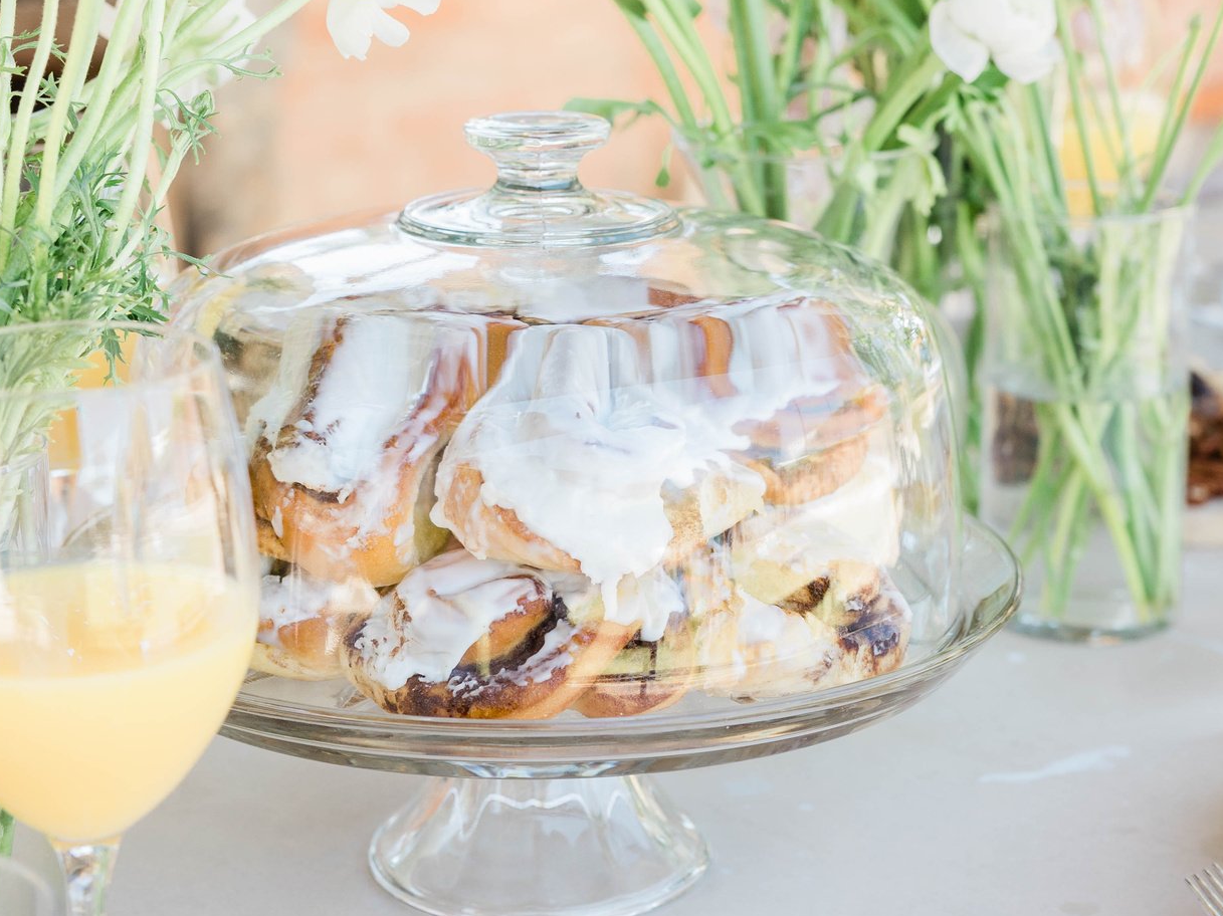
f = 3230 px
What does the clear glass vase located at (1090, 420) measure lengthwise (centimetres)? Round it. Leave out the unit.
18
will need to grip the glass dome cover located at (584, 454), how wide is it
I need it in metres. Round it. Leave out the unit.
0.24
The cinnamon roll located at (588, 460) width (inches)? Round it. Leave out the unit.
4
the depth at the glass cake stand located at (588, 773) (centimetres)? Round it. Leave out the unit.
107
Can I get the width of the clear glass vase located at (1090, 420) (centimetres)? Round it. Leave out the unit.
9
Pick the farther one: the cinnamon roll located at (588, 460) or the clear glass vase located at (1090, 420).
clear glass vase
